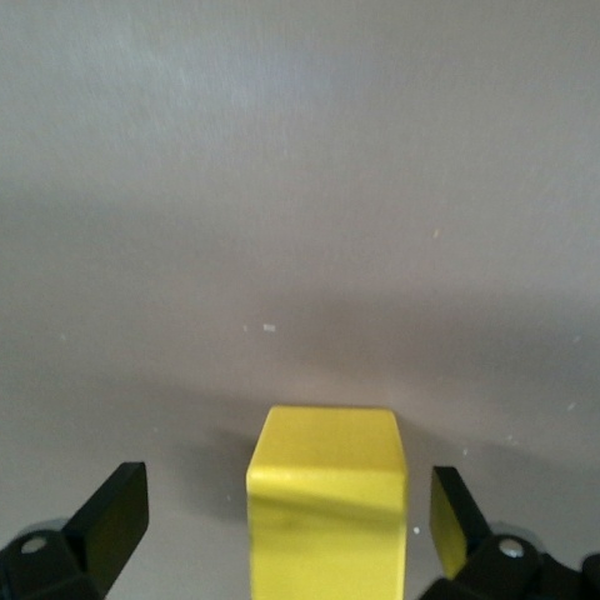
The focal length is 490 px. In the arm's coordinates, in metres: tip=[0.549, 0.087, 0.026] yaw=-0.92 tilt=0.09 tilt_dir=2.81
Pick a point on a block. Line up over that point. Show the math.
Block: at (326, 471)
Going straight down, the gripper lands at: (293, 478)
Offset right in the image: about 0.012 m
Offset up in the image: about 0.011 m
Image right, in the arm's axes = (cos(yaw), sin(yaw)) = (cos(-0.92), sin(-0.92)) = (0.606, -0.796)
Image up, in the arm's axes = (-sin(yaw), cos(yaw)) = (0.796, 0.606)
Move = offset right * image right + offset up * image up = 0.012 * (0.606, -0.796) + 0.011 * (0.796, 0.606) = (0.016, -0.003) m
New position = tip + move = (0.549, 0.087) + (0.016, -0.003) = (0.565, 0.084) m
Distance to move = sqrt(0.016^2 + (-0.003)^2) = 0.016 m
Already lined up (within 0.02 m)? 0.016 < 0.02, so yes
